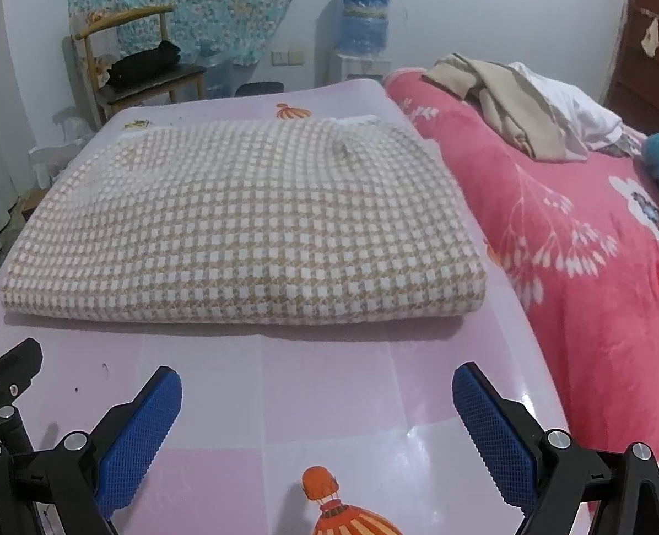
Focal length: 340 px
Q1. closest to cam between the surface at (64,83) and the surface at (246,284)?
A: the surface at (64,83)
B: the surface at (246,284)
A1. B

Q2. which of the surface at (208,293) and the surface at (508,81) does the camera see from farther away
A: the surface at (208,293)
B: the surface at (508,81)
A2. B

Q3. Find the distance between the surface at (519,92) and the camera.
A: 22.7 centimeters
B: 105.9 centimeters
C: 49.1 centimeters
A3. C

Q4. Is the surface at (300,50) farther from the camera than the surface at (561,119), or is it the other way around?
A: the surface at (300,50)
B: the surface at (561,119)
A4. A

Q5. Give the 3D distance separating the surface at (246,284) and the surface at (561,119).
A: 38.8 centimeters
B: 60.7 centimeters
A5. B

